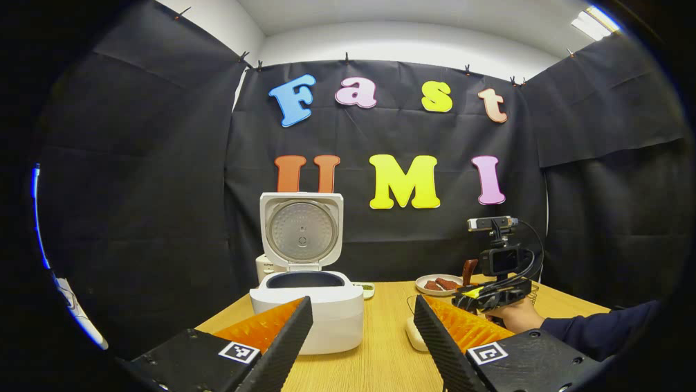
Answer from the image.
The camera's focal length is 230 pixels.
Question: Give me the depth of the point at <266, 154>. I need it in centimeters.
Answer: 104cm

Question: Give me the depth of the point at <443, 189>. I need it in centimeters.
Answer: 102cm

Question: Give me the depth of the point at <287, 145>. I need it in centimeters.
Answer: 106cm

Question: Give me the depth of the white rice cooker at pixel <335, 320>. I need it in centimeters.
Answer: 34cm

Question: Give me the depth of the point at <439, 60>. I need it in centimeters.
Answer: 111cm

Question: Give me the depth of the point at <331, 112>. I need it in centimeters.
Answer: 108cm

